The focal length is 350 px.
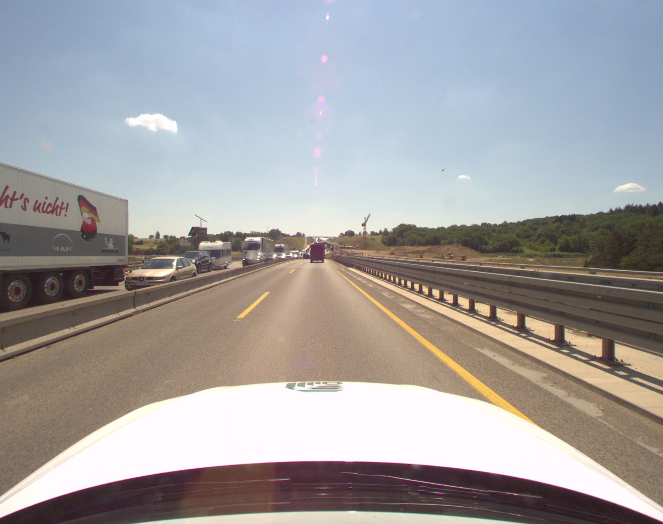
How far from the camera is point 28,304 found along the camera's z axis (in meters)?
9.51

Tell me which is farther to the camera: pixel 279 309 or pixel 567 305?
pixel 279 309

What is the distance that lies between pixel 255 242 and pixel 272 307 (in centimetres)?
4346

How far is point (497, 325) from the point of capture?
6.92 m

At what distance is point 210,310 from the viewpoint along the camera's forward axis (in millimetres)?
9305

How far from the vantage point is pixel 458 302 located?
9.85 m

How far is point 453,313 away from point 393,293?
15.2 feet

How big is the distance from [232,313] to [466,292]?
572 centimetres

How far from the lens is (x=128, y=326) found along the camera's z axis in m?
7.24

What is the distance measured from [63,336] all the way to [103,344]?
36.7 inches

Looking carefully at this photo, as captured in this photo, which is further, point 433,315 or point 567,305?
point 433,315

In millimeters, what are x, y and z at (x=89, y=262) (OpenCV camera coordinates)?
(-8902, 9, 12255)

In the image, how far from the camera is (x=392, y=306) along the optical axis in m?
9.90

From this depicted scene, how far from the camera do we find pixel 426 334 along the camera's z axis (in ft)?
21.4

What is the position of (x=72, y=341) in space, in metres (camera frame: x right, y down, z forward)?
(-4.57, 1.39, 5.91)

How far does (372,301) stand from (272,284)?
23.1 ft

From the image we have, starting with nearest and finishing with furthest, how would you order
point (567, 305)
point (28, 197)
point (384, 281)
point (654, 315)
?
1. point (654, 315)
2. point (567, 305)
3. point (28, 197)
4. point (384, 281)

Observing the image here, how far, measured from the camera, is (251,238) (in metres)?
53.5

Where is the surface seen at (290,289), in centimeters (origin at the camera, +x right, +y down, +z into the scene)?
(-176, 112, 1460)

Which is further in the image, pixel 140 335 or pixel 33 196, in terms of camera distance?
pixel 33 196

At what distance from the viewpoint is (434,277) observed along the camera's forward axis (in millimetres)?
10534

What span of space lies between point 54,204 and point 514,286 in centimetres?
1279

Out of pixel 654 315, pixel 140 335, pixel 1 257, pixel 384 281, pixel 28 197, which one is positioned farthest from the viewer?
pixel 384 281
